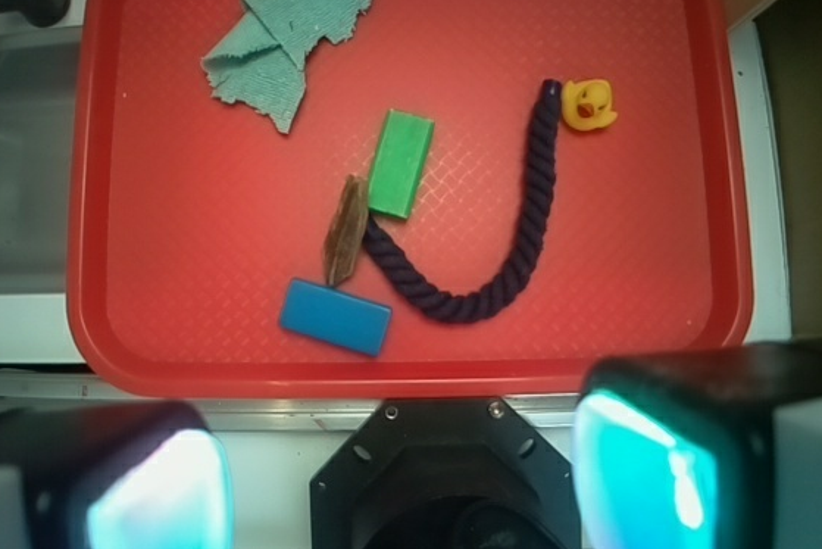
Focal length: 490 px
is the yellow rubber duck at [590, 103] thinner than 4 centimetres across
Write 1 for yes and 0 for no. Answer: 1
How wide should I open the fingers to get around the green block at [400, 162]? Answer: Approx. 3.1 centimetres.
Actual length of the green block at [400, 162], please. Answer: Approx. 6.2 centimetres.
how far away is the wood chip at [344, 230] from the crumpled teal cloth at [283, 36] Answer: Approx. 12.5 centimetres.
